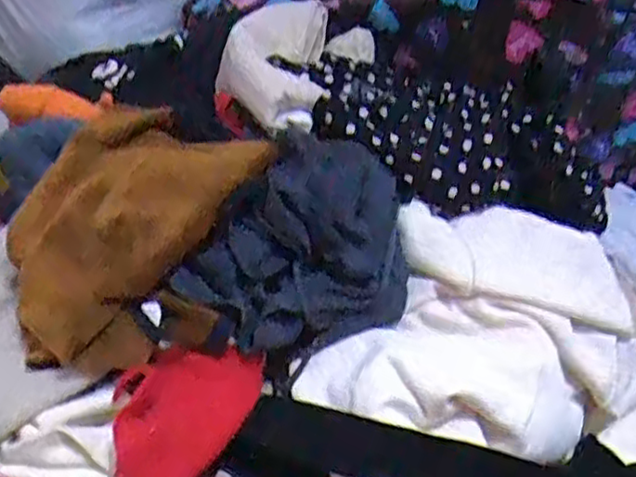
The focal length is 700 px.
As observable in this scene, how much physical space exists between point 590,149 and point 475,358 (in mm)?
450

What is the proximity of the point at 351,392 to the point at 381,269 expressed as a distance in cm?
13.5

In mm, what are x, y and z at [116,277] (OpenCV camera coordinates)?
(-172, 33, 591)

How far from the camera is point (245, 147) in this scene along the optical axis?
2.149ft

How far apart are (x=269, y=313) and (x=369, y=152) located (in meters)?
0.203

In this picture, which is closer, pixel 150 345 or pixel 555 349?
pixel 150 345

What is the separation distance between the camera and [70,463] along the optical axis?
563 millimetres

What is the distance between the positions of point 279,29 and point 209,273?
33.3 cm

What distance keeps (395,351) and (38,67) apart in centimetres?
97.9

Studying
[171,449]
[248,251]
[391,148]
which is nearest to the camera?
[171,449]

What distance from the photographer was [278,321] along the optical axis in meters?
0.644

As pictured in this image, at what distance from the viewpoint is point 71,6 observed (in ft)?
4.047

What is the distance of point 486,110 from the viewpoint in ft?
2.816

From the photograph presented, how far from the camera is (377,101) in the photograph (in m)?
0.779

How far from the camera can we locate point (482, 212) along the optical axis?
0.740 meters

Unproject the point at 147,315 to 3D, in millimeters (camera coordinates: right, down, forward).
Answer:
(-148, 67, 601)

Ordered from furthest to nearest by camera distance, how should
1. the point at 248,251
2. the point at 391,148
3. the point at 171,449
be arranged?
the point at 391,148 > the point at 248,251 > the point at 171,449

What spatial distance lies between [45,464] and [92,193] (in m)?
0.230

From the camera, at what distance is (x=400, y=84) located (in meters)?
0.848

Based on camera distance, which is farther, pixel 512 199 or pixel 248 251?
pixel 512 199

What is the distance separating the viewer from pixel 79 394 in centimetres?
59.0

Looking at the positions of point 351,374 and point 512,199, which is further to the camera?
point 512,199

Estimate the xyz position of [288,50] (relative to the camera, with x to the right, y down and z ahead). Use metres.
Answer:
(-0.035, -0.219, 0.814)
